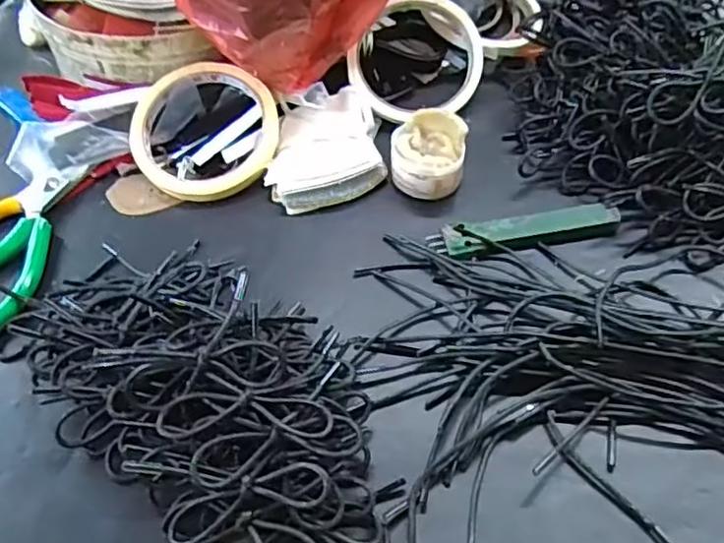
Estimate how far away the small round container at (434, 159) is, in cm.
40.0
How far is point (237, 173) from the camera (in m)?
0.416
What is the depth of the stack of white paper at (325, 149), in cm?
42.0
